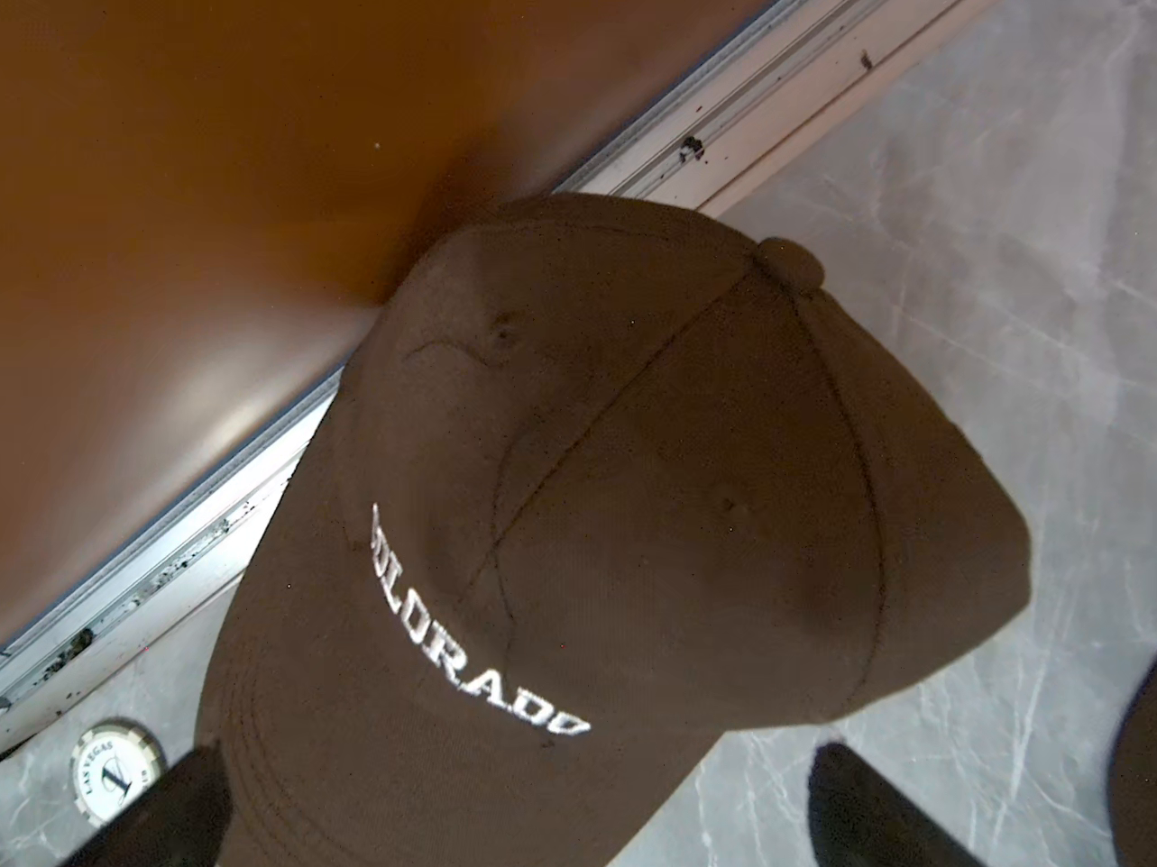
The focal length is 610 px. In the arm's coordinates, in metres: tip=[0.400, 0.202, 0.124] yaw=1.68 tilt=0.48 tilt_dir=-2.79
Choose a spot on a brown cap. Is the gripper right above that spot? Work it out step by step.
Brown cap: pixel (639, 524)
Where the gripper would land: (543, 687)
Error right in the picture ≈ 0.019 m
Error up in the picture ≈ 0.034 m
Picture right, in the arm's axes = (cos(yaw), sin(yaw)) = (cos(1.68), sin(1.68)) = (-0.109, 0.994)
Picture up, in the arm's axes = (-sin(yaw), cos(yaw)) = (-0.994, -0.109)
Move = error right × picture right + error up × picture up = 0.019 × (-0.109, 0.994) + 0.034 × (-0.994, -0.109) = (-0.036, 0.015) m
Target = tip + move = (0.400, 0.202) + (-0.036, 0.015) = (0.364, 0.217) m
Length of the move = √((-0.036)² + 0.015²) = 0.039 m
Lined up (within 0.02 m)? 0.039 ≥ 0.02, so no
